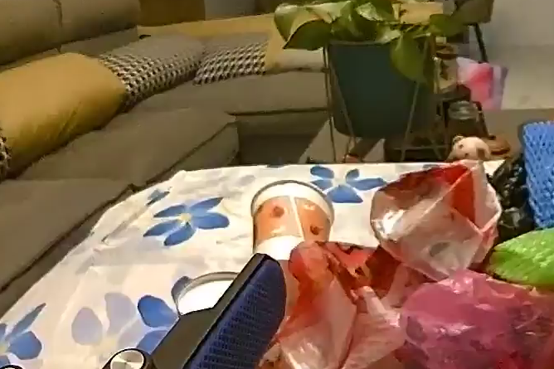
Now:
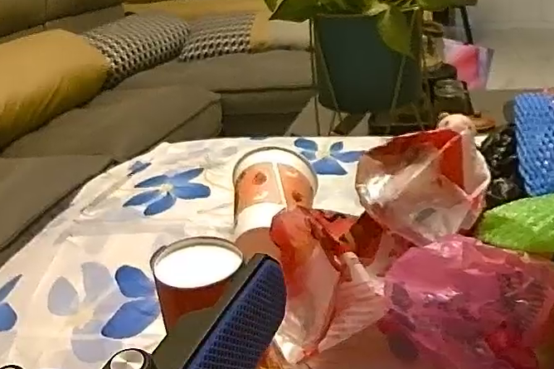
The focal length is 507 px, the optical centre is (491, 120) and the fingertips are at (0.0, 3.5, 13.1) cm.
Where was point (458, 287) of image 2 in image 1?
[469, 322]
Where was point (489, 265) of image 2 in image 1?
[499, 300]
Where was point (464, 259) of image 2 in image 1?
[474, 294]
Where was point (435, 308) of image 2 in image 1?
[448, 341]
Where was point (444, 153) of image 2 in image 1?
[456, 189]
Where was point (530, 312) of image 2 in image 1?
[539, 342]
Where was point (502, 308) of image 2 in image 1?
[513, 339]
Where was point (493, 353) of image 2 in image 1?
out of view
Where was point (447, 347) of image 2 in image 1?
out of view
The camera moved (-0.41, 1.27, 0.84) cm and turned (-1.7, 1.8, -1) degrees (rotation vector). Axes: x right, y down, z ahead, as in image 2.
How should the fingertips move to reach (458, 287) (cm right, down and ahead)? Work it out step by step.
Match in image 1: (469, 322)
Lens distortion: too large to triangulate
Estimated depth ≈ 23.1 cm
Right of the camera ≈ -1.6 cm
Down from the camera ≈ 7.9 cm
Offset = (right, down, depth) − fingertips = (-1.6, 7.9, 23.1) − (0.0, 3.5, 13.1) = (-1.6, 4.4, 10.0) cm
Between the fingers? no
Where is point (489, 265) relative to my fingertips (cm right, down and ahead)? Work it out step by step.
Match in image 1: (499, 300)
Lens distortion: too large to triangulate
Estimated depth ≈ 23.6 cm
Right of the camera ≈ -0.1 cm
Down from the camera ≈ 6.9 cm
Offset = (right, down, depth) − fingertips = (-0.1, 6.9, 23.6) − (0.0, 3.5, 13.1) = (-0.1, 3.4, 10.5) cm
Between the fingers? no
